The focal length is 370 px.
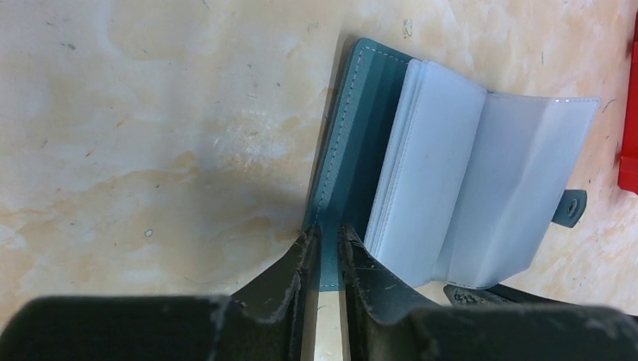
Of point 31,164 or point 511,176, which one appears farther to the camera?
point 511,176

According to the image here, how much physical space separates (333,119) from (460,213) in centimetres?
8.3

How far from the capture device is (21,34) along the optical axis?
9.2 centimetres

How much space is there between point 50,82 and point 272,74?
6.3 cm

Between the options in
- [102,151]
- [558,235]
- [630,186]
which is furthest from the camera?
[630,186]

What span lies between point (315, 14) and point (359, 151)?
0.053m

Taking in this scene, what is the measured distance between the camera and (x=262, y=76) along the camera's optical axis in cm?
12.6

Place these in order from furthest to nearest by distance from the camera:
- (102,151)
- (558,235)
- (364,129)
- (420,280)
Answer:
(558,235), (420,280), (364,129), (102,151)

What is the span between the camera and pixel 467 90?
152mm

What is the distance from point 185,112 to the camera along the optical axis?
11.6cm

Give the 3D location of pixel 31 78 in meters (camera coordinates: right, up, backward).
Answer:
(-0.073, 0.026, -0.095)

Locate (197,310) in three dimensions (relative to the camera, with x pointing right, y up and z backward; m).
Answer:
(-0.013, -0.014, -0.039)

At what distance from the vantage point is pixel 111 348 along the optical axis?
0.030 metres

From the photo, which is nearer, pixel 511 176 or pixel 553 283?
pixel 511 176

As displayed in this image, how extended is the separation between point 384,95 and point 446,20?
0.050 m

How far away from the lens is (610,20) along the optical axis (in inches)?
9.21

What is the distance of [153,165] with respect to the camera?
0.116 meters

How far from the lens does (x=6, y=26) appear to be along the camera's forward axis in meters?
0.090

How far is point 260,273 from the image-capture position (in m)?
0.092

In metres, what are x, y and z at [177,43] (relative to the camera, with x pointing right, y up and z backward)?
(-0.042, 0.040, -0.110)

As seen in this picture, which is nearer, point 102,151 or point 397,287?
point 397,287

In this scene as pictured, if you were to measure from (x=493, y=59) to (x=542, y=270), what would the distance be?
0.603 feet
